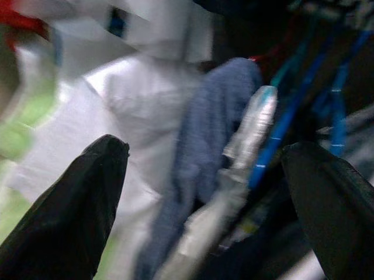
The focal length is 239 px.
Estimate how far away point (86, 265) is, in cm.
6.5
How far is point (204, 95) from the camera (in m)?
0.208
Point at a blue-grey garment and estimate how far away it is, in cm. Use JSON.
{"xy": [210, 129], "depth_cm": 21.5}
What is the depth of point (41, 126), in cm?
25.7
